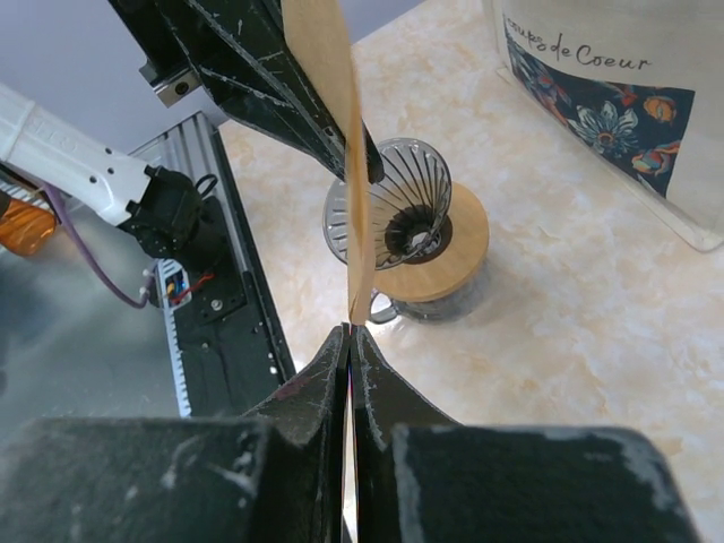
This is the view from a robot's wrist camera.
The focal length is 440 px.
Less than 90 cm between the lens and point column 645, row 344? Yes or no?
Yes
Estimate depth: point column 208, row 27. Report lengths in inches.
6.4
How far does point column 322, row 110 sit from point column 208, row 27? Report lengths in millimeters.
57
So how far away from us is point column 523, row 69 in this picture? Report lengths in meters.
0.458
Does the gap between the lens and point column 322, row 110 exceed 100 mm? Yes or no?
Yes
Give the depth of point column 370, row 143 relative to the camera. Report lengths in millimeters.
160
